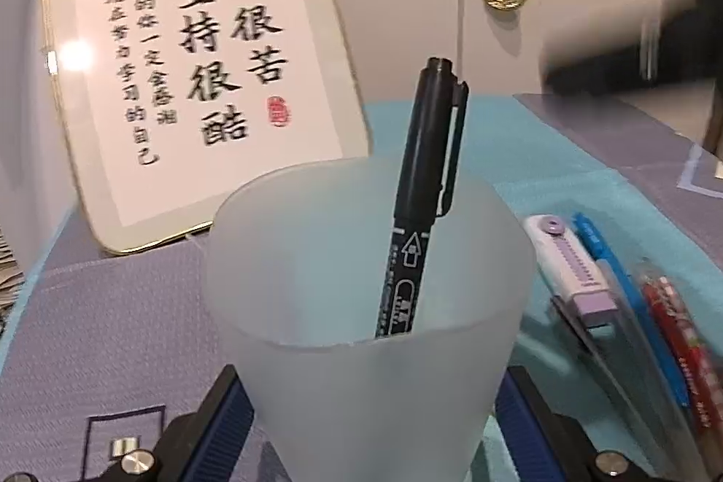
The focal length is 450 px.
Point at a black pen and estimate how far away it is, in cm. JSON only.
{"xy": [441, 94], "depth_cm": 9.8}
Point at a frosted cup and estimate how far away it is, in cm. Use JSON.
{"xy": [376, 426], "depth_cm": 8.8}
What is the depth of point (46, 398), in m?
0.160
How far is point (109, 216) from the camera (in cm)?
23.3
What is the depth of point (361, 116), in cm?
29.3
